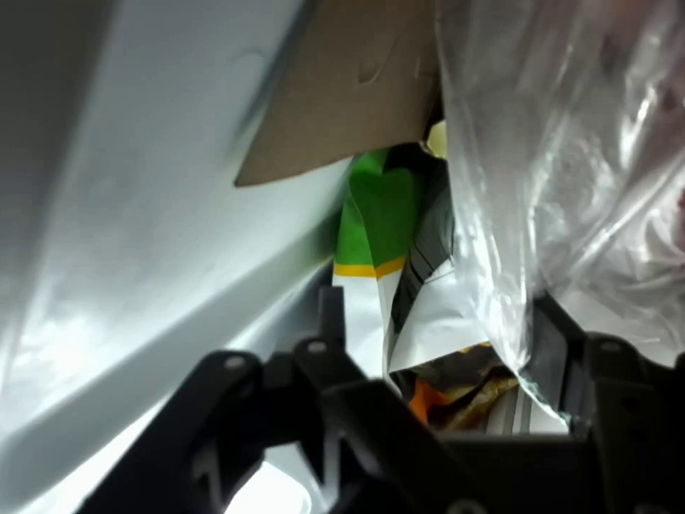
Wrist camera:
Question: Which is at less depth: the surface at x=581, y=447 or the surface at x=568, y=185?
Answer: the surface at x=581, y=447

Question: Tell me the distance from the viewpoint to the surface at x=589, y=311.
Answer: 17.1 cm

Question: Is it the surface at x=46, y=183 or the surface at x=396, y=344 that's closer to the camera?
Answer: the surface at x=46, y=183

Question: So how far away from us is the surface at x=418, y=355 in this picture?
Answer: 24.8 cm

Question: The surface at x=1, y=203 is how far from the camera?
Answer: 6.5 cm

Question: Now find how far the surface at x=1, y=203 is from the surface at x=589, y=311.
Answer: 16.4 cm

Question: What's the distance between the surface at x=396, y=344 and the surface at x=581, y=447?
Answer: 16.0 cm

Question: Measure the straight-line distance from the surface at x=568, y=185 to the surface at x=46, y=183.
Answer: 14.4 cm

